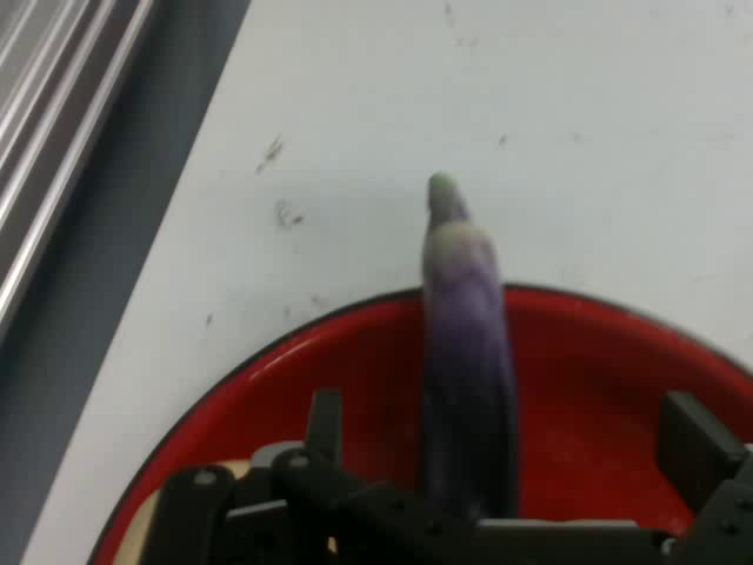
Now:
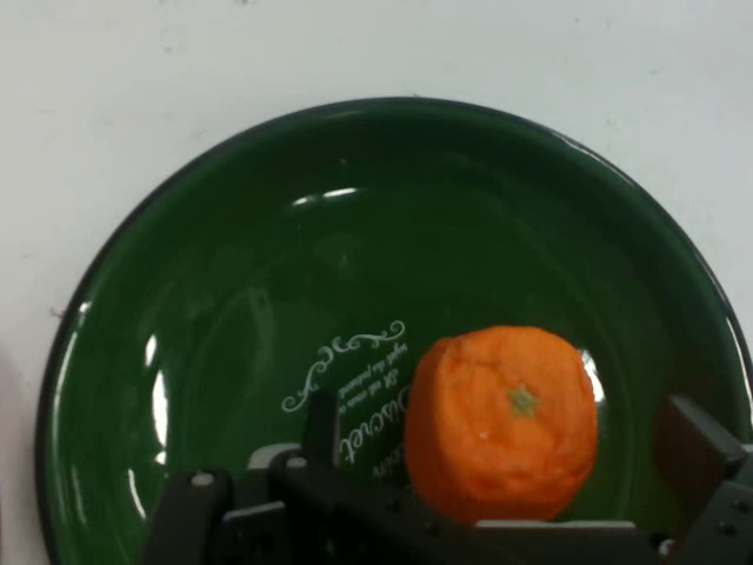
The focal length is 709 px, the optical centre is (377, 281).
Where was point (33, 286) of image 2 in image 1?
[720, 307]
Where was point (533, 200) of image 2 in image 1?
out of view
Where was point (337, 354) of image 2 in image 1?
out of view
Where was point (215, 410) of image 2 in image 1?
out of view
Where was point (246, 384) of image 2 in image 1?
out of view
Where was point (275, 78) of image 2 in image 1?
out of view
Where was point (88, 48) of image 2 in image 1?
[669, 69]
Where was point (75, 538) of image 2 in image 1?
out of view
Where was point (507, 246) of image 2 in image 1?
out of view
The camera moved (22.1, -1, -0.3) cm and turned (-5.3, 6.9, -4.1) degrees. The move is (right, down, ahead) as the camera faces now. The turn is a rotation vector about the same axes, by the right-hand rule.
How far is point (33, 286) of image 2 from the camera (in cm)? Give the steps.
Match in image 1: (720, 307)
Lens distortion: small
With the camera's turn undone = (720, 307) rotated by (5.3, -6.9, 4.1) degrees = (620, 262)
Disparity in x = 620 - 33 = 587 px
Pixels from centre = 620 - 377 = 243 px
Depth = (focal length × move right - pixels from centre × move ahead) / disparity = (709 × 22.1 - 243 × (-0.3)) / 587 = (15668.9 - (-72.9)) / 587 = 15741.8 / 587 = 26.8 cm
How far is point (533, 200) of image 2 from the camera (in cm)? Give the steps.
Match in image 1: out of view, so can't triangulate
Depth ≈ 26.6 cm
